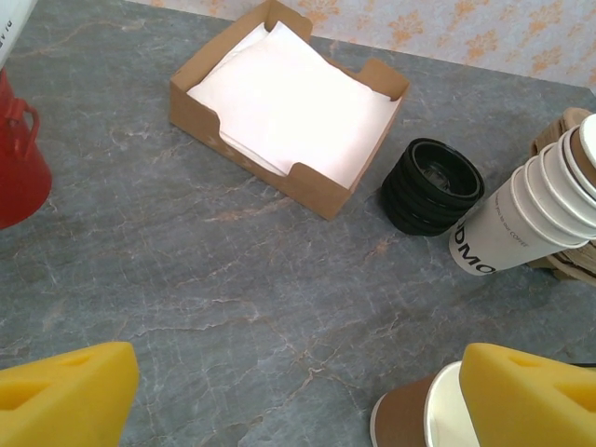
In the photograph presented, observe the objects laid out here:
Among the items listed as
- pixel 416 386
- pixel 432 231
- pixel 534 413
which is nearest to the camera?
pixel 534 413

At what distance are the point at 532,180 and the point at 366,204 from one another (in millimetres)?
162

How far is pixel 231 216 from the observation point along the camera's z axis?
0.36m

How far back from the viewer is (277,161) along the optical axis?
0.38 meters

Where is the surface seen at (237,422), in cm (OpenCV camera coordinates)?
(-4.3, 15.2, 27.9)

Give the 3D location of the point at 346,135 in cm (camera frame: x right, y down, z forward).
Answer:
(6.2, -10.3, 42.4)

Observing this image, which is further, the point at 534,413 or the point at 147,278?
the point at 147,278

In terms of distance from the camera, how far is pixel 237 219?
36.1cm

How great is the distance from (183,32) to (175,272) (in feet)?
1.06

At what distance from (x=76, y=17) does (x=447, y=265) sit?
51.6 centimetres

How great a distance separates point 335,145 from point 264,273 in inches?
6.60

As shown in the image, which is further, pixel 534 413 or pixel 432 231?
pixel 432 231

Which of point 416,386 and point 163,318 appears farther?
point 163,318

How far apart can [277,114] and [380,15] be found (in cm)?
26.6

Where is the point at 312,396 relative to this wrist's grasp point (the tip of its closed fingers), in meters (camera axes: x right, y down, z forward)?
(0.015, 0.108, 0.210)

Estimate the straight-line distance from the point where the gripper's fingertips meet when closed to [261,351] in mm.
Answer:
229

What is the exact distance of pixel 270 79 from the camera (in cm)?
43.1

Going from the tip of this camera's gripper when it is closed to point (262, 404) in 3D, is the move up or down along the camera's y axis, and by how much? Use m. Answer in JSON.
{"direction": "down", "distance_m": 0.109}

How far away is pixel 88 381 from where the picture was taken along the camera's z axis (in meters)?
0.07

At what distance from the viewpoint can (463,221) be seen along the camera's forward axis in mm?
411

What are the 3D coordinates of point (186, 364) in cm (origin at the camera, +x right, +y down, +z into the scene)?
(-8.4, 11.1, 28.8)

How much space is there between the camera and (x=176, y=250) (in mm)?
329

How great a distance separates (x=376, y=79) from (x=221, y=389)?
1.318 feet

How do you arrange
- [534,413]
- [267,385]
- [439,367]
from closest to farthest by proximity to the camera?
[534,413], [267,385], [439,367]

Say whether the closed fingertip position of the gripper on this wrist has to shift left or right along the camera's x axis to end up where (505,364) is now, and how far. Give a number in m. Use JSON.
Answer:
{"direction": "right", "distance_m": 0.044}

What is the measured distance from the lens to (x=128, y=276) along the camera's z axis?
30.7 cm

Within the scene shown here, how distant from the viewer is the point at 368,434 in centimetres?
30.2
